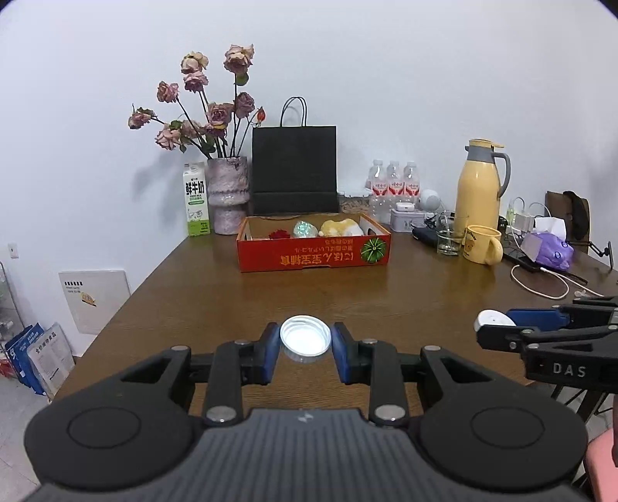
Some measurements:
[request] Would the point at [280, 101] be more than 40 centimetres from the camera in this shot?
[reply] yep
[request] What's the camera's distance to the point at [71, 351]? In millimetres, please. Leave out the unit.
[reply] 1145
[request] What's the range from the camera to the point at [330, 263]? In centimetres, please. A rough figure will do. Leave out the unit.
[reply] 61
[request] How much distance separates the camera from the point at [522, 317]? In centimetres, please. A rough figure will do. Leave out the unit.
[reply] 19
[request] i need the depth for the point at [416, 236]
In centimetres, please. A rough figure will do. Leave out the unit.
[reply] 81
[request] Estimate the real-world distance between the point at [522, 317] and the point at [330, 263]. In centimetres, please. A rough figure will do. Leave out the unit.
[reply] 45
